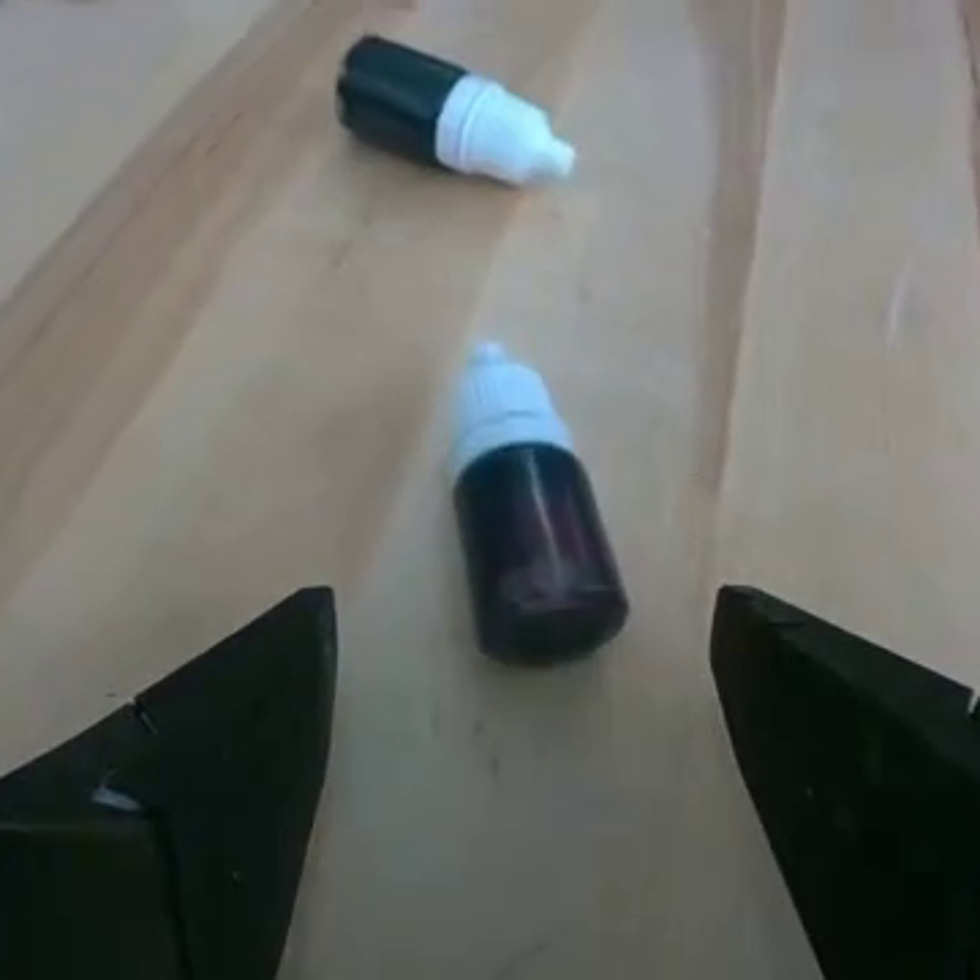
Determine the displacement, expressed in the gripper frame, that brings the fingertips to the white pointed cap @ (507,412). Report lengths in centimetres. Digits only. Count right and down and forward as positive.
[-0.4, -2.3, +1.9]
